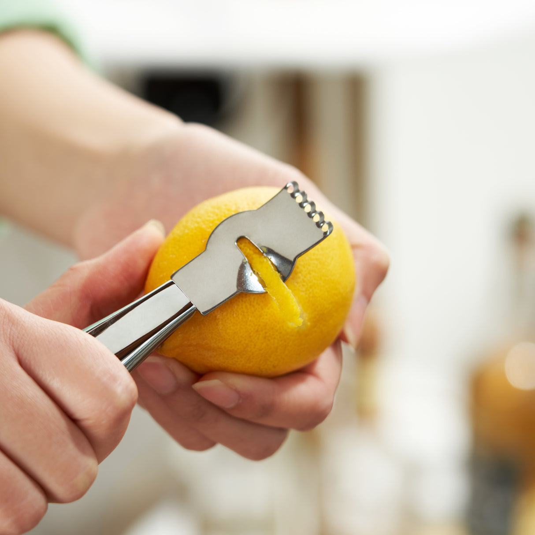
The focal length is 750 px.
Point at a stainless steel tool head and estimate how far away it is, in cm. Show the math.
Pixel: (265, 233)
Opposite edges: (184, 292), (314, 206)
Apparent size = √((314 - 184)² + (292 - 206)²) = 156 px
Physical size ≈ 5.2 cm
Depth = focal length × physical size / apparent size = 750 × 5.2 / 156 = 25.0 cm
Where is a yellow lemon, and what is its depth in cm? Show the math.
Pixel: (259, 315)
Opposite edges: (150, 269), (344, 320)
Apparent size = √((344 - 150)² + (320 - 269)²) = 201 px
Physical size ≈ 7.0 cm
Depth = focal length × physical size / apparent size = 750 × 7.0 / 201 = 26.1 cm
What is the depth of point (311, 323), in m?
0.260
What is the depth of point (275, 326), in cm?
25.6
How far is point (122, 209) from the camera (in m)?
0.345
